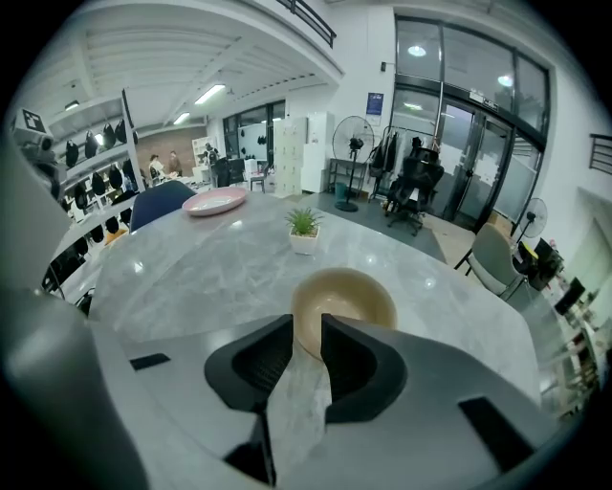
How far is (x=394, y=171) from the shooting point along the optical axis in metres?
2.247

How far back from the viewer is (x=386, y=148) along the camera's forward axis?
2325 millimetres

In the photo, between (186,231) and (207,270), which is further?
(186,231)

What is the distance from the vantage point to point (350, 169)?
282.6 cm

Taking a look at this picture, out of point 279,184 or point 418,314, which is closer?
point 418,314

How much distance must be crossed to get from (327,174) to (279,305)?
3.248 meters

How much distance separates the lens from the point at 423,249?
1583 mm

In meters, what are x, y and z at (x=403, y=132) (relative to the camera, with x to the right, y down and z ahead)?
(1.731, -2.012, 1.918)

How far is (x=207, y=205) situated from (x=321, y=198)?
8.451 feet

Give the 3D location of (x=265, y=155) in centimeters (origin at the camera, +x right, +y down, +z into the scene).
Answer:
(-134.7, -291.5, 420.4)

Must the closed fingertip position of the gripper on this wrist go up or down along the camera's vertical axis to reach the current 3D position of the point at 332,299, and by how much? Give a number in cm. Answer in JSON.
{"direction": "down", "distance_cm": 2.3}

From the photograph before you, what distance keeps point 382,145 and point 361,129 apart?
1.753ft

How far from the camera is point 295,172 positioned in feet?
10.485

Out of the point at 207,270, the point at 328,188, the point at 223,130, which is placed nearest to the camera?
the point at 207,270

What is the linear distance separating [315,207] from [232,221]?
217.3cm

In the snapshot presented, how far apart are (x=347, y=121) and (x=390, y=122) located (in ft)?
2.881

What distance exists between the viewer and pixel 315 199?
2772 millimetres

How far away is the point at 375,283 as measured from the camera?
17.1 cm

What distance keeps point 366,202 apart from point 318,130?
1.796 meters

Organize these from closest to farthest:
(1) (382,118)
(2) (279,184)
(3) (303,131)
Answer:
1. (1) (382,118)
2. (3) (303,131)
3. (2) (279,184)

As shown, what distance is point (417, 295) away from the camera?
0.692 ft

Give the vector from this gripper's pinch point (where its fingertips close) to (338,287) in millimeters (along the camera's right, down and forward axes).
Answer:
(50, 6, 85)

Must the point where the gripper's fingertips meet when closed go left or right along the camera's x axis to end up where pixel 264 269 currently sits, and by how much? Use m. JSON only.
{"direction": "left", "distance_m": 0.069}

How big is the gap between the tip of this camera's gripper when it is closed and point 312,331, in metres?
0.076

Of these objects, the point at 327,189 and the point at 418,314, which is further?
the point at 327,189

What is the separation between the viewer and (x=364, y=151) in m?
2.548

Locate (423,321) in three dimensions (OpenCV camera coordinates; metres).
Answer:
(0.180, 0.118, 0.172)
